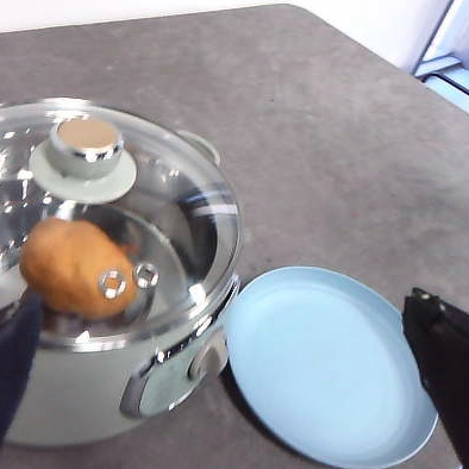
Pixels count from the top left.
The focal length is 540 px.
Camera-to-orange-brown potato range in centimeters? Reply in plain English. I'd estimate 38.0 centimeters.
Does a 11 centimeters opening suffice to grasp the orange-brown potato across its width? yes
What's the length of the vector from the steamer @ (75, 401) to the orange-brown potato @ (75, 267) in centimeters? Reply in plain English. 9.1 centimeters
